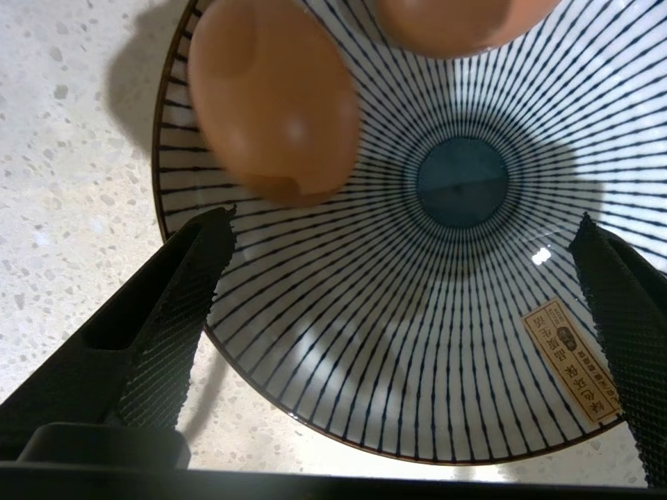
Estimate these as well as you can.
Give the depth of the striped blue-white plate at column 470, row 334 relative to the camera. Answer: Roughly 0.158 metres.
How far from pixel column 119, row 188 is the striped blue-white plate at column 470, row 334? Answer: Roughly 0.136 metres.
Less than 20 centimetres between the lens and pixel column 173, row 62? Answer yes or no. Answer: Yes.
